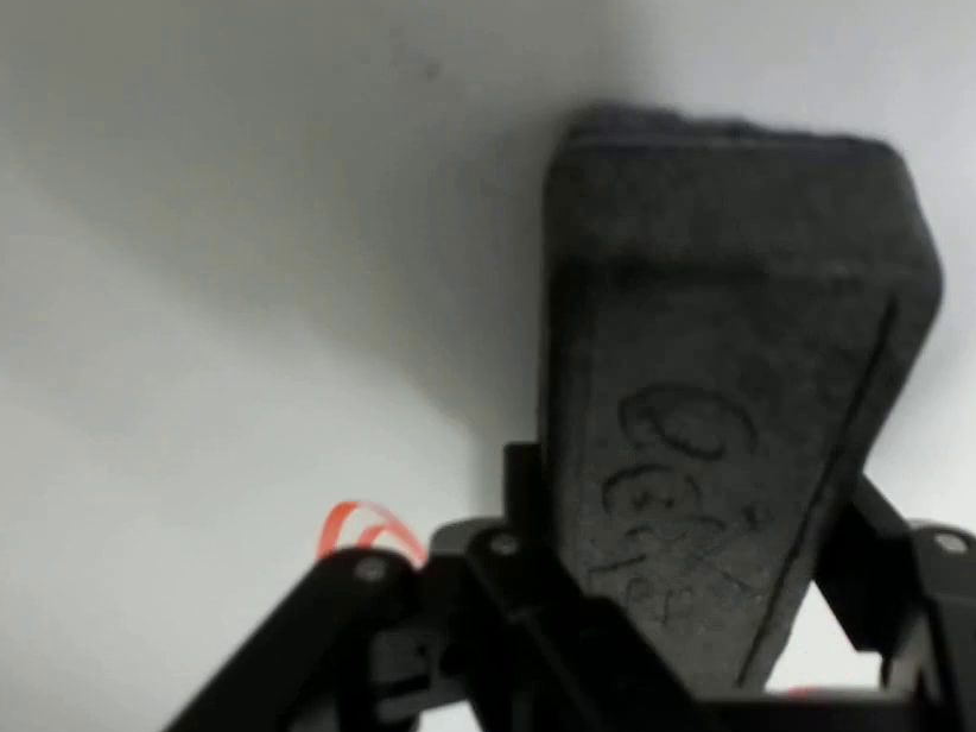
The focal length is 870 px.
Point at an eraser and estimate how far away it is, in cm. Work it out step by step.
Pixel: (718, 339)
Endpoints: (541, 384), (879, 431)
Span in the image = √((879 − 541)² + (431 − 384)²) = 341 px
Real span ≈ 4.6 cm
Distance from the camera = focal length × real span / span in the image = 870 × 4.6 / 341 = 11.7 cm
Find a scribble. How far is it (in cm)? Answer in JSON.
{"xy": [362, 525], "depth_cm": 23.5}
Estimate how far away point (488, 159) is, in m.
0.142
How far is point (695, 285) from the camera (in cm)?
10.3
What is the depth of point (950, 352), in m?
0.158
